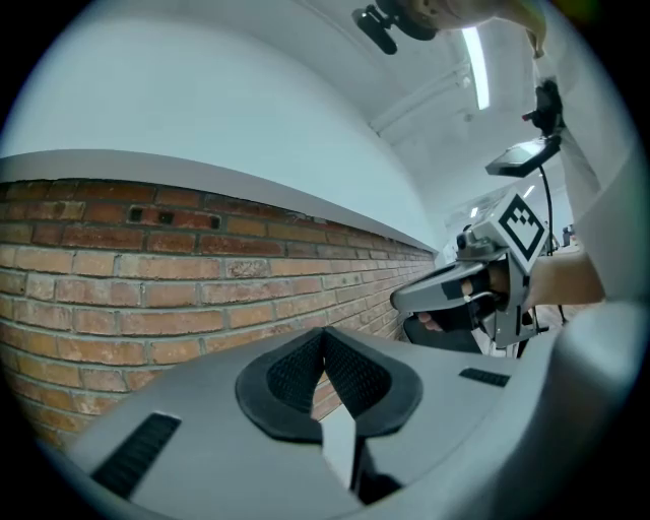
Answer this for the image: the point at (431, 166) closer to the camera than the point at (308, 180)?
no
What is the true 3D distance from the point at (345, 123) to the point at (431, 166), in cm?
My estimate is 298.6 cm.
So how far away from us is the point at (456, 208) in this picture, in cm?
The camera is 247.0 cm from the point at (456, 208).
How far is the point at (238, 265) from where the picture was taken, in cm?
That's 33.8 cm.
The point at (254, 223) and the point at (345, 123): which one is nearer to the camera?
The point at (254, 223) is in front.
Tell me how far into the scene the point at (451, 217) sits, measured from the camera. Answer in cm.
283.2 cm or so.
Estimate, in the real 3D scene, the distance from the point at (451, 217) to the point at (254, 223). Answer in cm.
Roughly 399.6 cm in a straight line.
